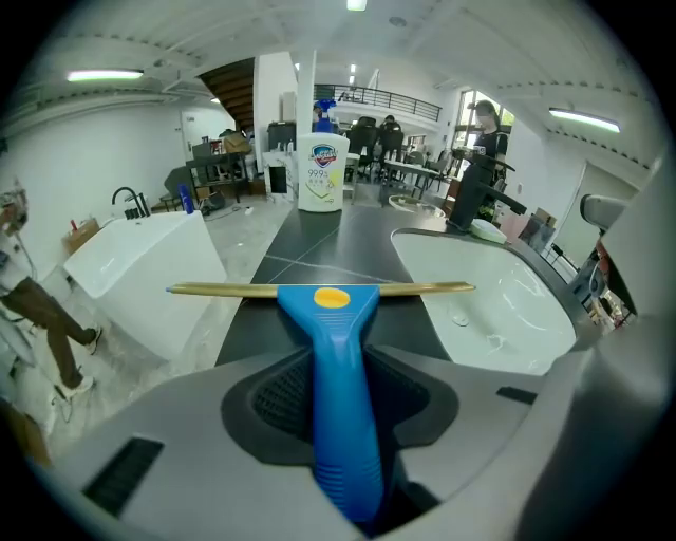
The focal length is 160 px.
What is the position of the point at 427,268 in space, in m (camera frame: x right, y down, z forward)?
(0.135, 0.002, 0.220)

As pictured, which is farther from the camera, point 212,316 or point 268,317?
point 212,316

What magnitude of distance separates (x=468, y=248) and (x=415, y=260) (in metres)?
0.165

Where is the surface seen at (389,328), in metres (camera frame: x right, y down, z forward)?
(0.049, 0.056, 0.140)

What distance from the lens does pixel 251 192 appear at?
9.735 ft

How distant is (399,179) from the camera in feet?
10.135

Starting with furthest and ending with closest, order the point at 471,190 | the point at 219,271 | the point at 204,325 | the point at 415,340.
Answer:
the point at 219,271 → the point at 204,325 → the point at 471,190 → the point at 415,340

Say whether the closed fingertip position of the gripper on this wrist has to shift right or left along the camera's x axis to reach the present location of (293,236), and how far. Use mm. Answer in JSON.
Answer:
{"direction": "left", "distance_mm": 77}

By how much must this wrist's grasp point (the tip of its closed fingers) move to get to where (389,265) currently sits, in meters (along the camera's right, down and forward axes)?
(0.063, -0.056, 0.101)

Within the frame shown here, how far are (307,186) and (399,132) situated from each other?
126.81 inches

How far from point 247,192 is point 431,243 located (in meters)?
3.781

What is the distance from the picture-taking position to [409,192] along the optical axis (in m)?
2.946

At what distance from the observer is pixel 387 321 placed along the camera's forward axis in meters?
0.145

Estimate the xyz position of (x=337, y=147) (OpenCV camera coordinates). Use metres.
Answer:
(0.002, -0.215, 0.247)

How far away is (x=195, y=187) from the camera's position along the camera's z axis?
7.948ft

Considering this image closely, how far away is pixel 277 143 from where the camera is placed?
254.2cm

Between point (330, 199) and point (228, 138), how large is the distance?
11.921 ft

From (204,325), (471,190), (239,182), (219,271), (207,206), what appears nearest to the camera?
(471,190)

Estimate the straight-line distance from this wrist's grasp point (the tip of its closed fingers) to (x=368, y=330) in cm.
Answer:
3.4

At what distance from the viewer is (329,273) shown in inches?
7.57

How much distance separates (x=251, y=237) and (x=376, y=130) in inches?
112.08

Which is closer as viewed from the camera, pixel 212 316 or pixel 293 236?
pixel 293 236

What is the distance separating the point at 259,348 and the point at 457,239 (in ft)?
1.340

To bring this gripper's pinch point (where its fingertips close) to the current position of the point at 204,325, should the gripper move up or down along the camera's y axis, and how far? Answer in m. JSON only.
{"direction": "down", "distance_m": 0.347}

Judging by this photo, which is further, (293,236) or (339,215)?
(339,215)

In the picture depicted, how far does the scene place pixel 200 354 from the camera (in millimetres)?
741

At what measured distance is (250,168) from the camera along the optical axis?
280.2 cm
